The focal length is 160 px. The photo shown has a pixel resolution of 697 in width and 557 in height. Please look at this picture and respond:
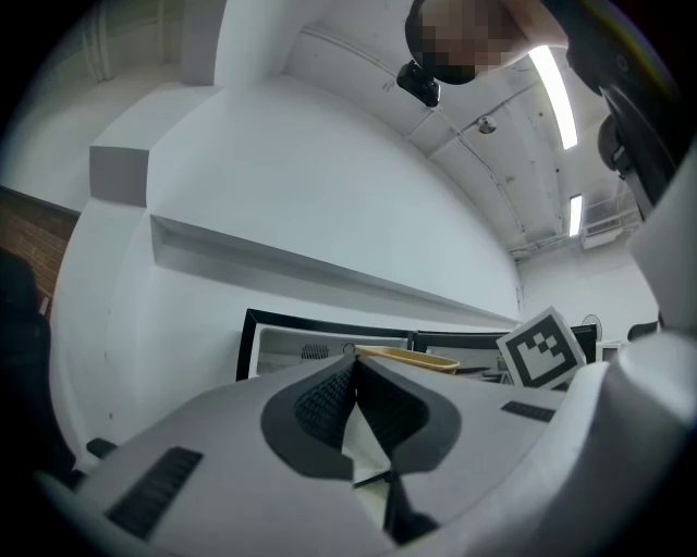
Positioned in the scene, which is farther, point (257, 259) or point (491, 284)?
point (491, 284)

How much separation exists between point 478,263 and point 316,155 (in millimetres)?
1810

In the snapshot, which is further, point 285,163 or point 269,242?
point 285,163

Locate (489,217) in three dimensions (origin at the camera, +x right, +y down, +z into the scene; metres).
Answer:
(2.272, -0.977, 2.126)

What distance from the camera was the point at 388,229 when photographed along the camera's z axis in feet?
2.912

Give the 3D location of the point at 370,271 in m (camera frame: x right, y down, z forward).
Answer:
(0.096, -0.024, 0.760)

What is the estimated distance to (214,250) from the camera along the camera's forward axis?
0.573 meters

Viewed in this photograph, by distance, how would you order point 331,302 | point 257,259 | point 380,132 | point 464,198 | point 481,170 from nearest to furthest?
point 257,259
point 331,302
point 380,132
point 481,170
point 464,198

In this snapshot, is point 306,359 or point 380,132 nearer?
point 306,359

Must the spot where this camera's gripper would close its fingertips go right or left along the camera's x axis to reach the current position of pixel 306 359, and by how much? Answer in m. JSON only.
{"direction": "left", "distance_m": 0.146}

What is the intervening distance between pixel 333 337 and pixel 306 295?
438 mm

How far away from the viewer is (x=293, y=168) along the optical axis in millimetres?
678

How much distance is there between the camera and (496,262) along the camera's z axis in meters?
1.920

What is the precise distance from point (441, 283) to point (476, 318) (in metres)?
1.005

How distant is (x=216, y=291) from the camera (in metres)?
0.553

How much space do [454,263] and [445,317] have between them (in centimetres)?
44.4

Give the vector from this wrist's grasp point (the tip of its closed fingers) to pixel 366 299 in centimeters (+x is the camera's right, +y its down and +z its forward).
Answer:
(8.0, 7.3, 77.7)

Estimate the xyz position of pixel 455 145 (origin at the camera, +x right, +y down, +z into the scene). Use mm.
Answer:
(1097, -1373, 1262)

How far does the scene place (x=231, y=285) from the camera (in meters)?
0.587

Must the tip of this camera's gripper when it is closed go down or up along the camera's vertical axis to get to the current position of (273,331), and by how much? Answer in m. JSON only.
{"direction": "down", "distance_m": 0.049}

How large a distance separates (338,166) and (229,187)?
570mm

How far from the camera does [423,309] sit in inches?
43.21

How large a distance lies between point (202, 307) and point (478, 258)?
226.5 centimetres

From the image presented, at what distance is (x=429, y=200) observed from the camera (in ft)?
4.035

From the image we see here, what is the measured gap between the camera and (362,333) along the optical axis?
14.33 inches

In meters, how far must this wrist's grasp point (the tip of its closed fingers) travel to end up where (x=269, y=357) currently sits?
0.442

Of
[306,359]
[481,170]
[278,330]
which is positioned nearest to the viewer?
[278,330]
